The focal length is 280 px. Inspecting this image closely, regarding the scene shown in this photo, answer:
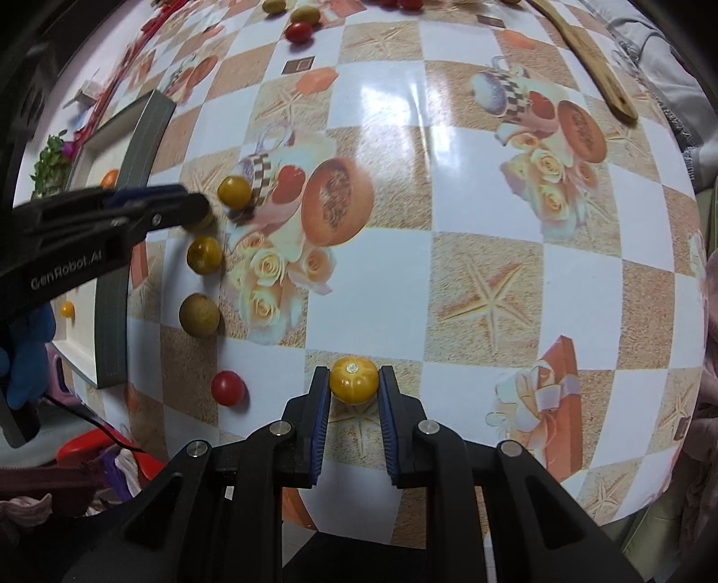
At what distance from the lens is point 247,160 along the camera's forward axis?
0.160 meters

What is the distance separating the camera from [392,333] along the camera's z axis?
138mm

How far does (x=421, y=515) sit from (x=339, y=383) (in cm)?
11.1

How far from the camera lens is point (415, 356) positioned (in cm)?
13.6

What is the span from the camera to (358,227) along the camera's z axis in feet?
0.466

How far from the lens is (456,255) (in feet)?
0.428

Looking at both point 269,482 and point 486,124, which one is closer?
point 269,482

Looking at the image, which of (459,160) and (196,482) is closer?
(196,482)

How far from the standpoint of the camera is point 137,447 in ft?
0.623

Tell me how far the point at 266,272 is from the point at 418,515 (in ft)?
0.573

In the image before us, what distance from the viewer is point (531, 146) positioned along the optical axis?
118mm

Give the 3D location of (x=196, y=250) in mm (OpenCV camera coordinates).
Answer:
(-95, -34, 147)

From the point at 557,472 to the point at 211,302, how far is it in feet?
0.781

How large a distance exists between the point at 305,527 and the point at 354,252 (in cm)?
18.6

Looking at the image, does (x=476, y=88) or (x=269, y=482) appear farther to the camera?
(x=476, y=88)

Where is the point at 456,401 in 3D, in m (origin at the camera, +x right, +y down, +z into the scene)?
(0.054, 0.049, 0.130)

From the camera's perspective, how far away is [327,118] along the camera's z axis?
14.7 centimetres
